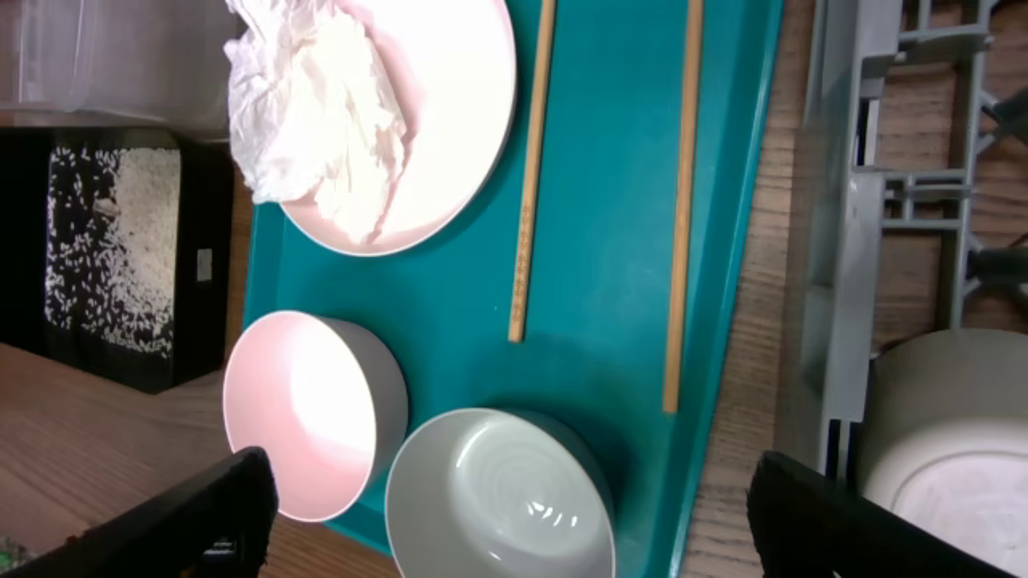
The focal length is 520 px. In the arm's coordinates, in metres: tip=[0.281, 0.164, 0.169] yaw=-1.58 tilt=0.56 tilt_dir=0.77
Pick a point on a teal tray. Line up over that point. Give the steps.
Teal tray: pixel (611, 209)
Spot straight below the gripper: (654, 345)
Gap right in the picture ≈ -0.023 m
Gap up in the picture ≈ 0.067 m
Picture right, in the arm's axes = (cos(yaw), sin(yaw)) = (cos(-1.58), sin(-1.58)) = (-0.009, -1.000)
Picture up, in the arm's axes = (-sin(yaw), cos(yaw)) = (1.000, -0.009)
Move = gap right × picture right + gap up × picture up = -0.023 × (-0.009, -1.000) + 0.067 × (1.000, -0.009) = (0.067, 0.022) m
New position = tip + move = (0.281, 0.164) + (0.067, 0.022) = (0.348, 0.186) m
Distance to move = √(0.067² + 0.022²) = 0.071 m
Lined up before the move (within 0.02 m)? 0.071 ≥ 0.02, so no
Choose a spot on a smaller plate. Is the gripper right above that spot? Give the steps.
Smaller plate: pixel (456, 113)
Spot straight below the gripper: (654, 345)
Gap right in the picture ≈ -0.109 m
Gap up in the picture ≈ 0.124 m
Picture right, in the arm's axes = (cos(yaw), sin(yaw)) = (cos(-1.58), sin(-1.58)) = (-0.009, -1.000)
Picture up, in the arm's axes = (-sin(yaw), cos(yaw)) = (1.000, -0.009)
Move = gap right × picture right + gap up × picture up = -0.109 × (-0.009, -1.000) + 0.124 × (1.000, -0.009) = (0.125, 0.108) m
New position = tip + move = (0.281, 0.164) + (0.125, 0.108) = (0.406, 0.272) m
Distance to move = √(0.125² + 0.108²) = 0.165 m
Lined up (within 0.02 m)? 0.165 ≥ 0.02, so no
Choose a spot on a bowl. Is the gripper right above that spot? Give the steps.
Bowl: pixel (500, 498)
Spot straight below the gripper: (654, 345)
Gap right in the picture ≈ -0.081 m
Gap up in the picture ≈ -0.090 m
Picture right, in the arm's axes = (cos(yaw), sin(yaw)) = (cos(-1.58), sin(-1.58)) = (-0.009, -1.000)
Picture up, in the arm's axes = (-sin(yaw), cos(yaw)) = (1.000, -0.009)
Move = gap right × picture right + gap up × picture up = -0.081 × (-0.009, -1.000) + (-0.090) × (1.000, -0.009) = (-0.089, 0.082) m
New position = tip + move = (0.281, 0.164) + (-0.089, 0.082) = (0.192, 0.246) m
Distance to move = √((-0.089)² + 0.082²) = 0.121 m
Lined up (within 0.02 m)? 0.121 ≥ 0.02, so no
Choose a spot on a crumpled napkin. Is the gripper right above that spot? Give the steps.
Crumpled napkin: pixel (314, 97)
Spot straight below the gripper: (654, 345)
Gap right in the picture ≈ -0.201 m
Gap up in the picture ≈ 0.141 m
Picture right, in the arm's axes = (cos(yaw), sin(yaw)) = (cos(-1.58), sin(-1.58)) = (-0.009, -1.000)
Picture up, in the arm's axes = (-sin(yaw), cos(yaw)) = (1.000, -0.009)
Move = gap right × picture right + gap up × picture up = -0.201 × (-0.009, -1.000) + 0.141 × (1.000, -0.009) = (0.143, 0.200) m
New position = tip + move = (0.281, 0.164) + (0.143, 0.200) = (0.424, 0.364) m
Distance to move = √(0.143² + 0.200²) = 0.246 m
Lined up (within 0.02 m)? 0.246 ≥ 0.02, so no
